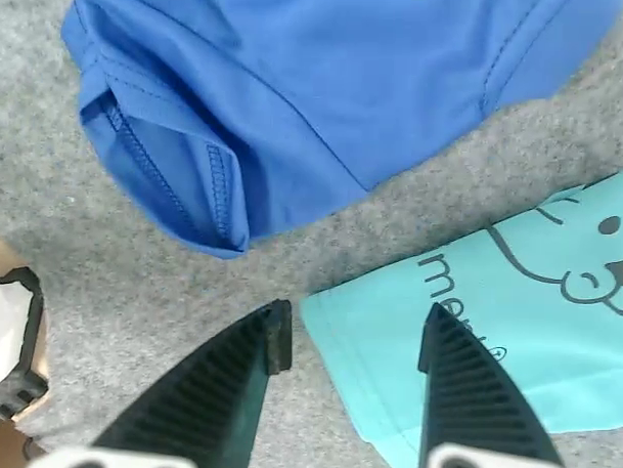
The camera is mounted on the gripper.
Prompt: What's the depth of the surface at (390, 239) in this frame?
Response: About 23.2cm

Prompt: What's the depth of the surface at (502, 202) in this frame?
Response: About 22.7cm

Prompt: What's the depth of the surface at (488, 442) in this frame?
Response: About 7.9cm

